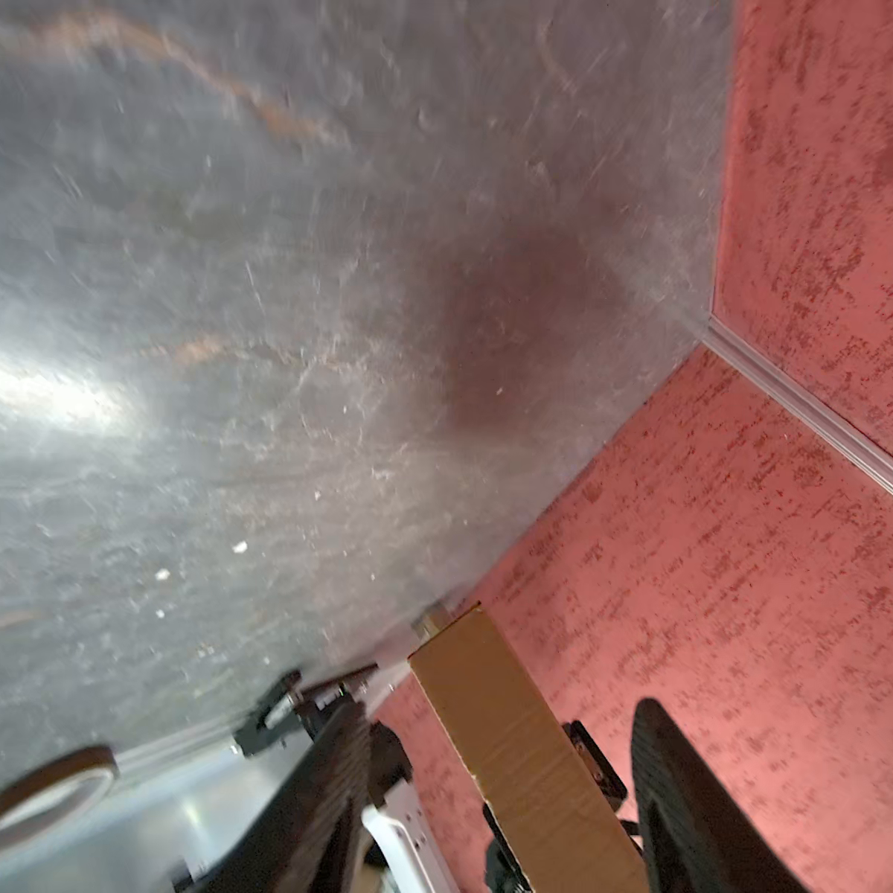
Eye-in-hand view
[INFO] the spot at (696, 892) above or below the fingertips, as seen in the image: below
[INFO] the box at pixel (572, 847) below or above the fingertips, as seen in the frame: below
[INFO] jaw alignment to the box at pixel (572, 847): right 32 millimeters; down 144 millimeters
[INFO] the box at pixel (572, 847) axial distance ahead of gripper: 53 millimeters
